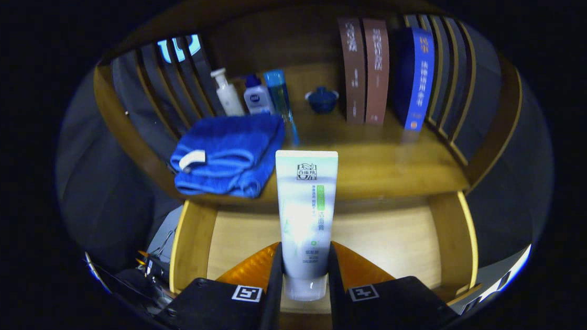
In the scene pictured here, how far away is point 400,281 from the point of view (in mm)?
53

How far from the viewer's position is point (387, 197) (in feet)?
0.647

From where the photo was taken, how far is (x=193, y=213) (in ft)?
0.948

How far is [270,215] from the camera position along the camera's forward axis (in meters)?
0.347

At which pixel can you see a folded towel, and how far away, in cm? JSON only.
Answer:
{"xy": [227, 154], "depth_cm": 23.6}

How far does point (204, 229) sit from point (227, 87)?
359mm

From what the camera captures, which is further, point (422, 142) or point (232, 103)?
point (232, 103)

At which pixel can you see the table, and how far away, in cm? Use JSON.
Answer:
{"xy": [387, 164], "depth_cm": 23.6}

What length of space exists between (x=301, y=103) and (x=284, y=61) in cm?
14.9

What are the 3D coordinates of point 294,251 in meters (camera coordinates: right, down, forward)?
(0.000, 0.072, 0.112)

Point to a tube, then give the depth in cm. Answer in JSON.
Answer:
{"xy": [306, 211], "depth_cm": 10.9}

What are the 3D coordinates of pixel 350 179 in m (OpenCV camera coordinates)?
(0.081, 0.023, 0.232)

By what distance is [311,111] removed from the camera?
399 mm

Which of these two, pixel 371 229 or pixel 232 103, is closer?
pixel 371 229

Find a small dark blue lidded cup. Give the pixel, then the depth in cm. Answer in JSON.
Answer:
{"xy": [322, 99], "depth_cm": 33.6}

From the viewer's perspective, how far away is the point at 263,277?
79mm

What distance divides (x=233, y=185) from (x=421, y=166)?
0.288 metres

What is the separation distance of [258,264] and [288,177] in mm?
72

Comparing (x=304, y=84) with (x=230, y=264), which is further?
(x=304, y=84)

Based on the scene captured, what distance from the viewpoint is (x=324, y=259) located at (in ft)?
0.365

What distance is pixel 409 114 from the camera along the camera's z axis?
0.262 metres
